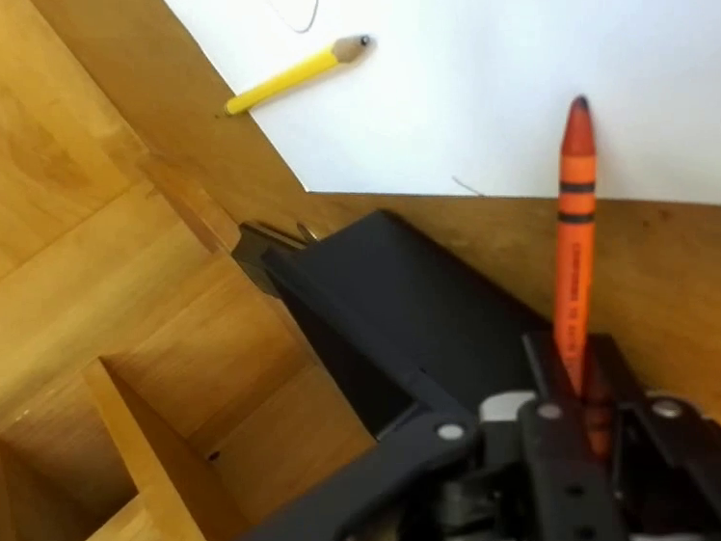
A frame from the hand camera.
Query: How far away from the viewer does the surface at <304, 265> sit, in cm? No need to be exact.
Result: 25 centimetres
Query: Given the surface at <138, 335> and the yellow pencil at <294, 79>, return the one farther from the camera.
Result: the surface at <138, 335>
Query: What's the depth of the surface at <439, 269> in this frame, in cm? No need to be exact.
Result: 24 centimetres
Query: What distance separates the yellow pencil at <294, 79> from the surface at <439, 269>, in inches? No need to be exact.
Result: 3 inches
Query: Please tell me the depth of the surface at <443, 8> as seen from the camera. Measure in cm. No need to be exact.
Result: 16 centimetres
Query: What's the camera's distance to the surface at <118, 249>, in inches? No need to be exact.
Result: 27 inches
